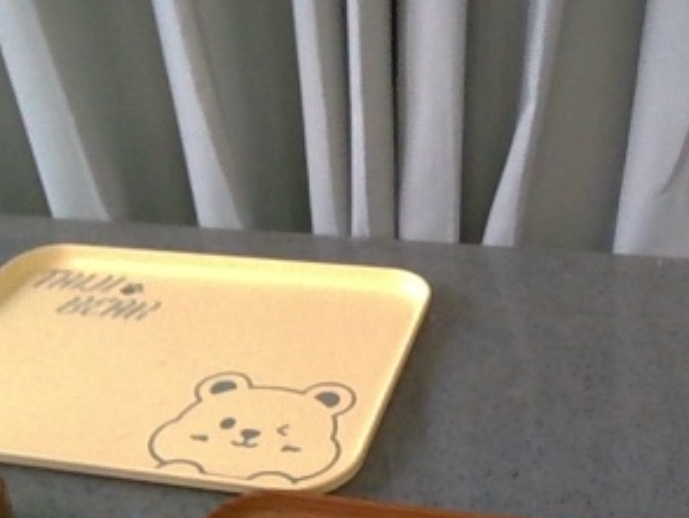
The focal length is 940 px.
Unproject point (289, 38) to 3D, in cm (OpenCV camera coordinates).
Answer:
(-3.7, -15.4, 68.7)

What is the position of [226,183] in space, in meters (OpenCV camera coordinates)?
(-0.088, -0.055, 0.734)

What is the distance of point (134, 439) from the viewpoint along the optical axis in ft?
1.70

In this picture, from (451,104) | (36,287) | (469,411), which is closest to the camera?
(469,411)

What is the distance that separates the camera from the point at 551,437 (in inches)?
19.20

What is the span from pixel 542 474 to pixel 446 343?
0.453ft

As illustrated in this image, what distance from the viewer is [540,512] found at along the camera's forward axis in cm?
43.6

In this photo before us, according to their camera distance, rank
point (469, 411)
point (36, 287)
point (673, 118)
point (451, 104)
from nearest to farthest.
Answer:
point (469, 411) < point (673, 118) < point (451, 104) < point (36, 287)

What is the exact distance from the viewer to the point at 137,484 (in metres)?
0.49

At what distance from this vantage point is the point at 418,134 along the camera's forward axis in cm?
66.3

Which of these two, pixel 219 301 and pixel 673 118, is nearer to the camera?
pixel 673 118

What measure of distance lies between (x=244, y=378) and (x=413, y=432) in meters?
0.12

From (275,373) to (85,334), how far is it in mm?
141

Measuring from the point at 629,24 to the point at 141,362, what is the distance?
1.232 feet

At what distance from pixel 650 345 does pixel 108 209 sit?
0.45 m

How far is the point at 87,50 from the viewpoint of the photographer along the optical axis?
2.417 feet

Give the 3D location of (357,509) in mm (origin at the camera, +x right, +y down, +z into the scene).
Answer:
(6, 120, 439)

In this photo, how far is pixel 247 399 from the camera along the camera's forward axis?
0.54 metres

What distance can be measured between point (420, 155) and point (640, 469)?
29.5 cm

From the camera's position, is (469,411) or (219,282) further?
(219,282)

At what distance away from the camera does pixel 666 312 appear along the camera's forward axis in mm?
594

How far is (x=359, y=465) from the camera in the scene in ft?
1.56

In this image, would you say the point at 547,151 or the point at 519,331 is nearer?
the point at 519,331
